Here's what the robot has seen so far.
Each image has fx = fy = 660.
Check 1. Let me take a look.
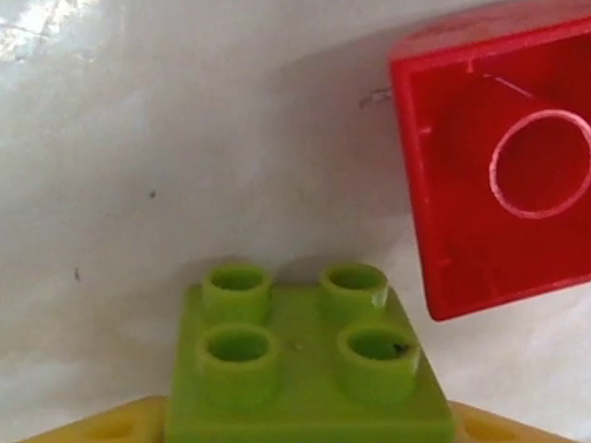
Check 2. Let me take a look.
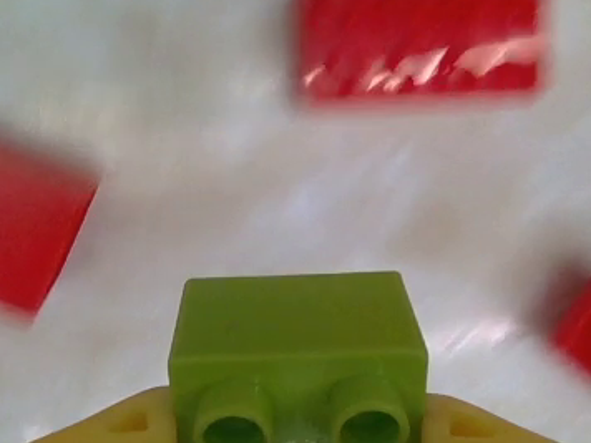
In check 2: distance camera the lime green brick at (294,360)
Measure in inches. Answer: 3.2 in
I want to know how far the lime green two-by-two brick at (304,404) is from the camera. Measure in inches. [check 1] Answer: 3.0 in
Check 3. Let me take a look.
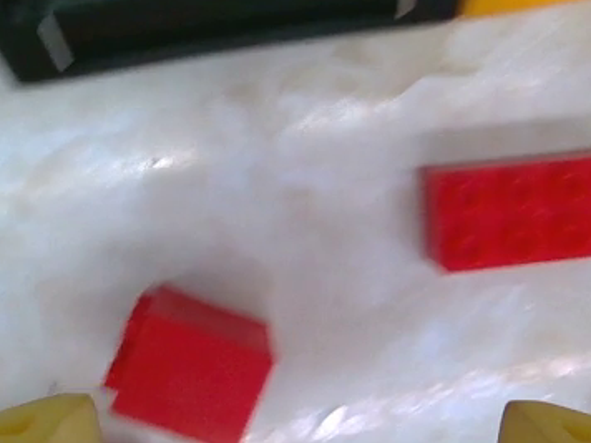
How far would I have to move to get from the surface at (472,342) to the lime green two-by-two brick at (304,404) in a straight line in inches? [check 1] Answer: 1.7 in
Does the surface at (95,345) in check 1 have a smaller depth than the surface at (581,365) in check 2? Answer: yep
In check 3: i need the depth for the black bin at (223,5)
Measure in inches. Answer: 6.4 in
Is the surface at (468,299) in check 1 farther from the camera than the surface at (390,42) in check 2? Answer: nope
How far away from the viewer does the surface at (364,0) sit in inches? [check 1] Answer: 3.3 in
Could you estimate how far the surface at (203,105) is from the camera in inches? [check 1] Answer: 3.4 in
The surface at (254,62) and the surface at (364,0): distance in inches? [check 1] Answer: 0.6 in
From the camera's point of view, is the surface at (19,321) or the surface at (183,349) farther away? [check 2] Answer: the surface at (19,321)
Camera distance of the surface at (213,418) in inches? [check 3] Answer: 7.4 in
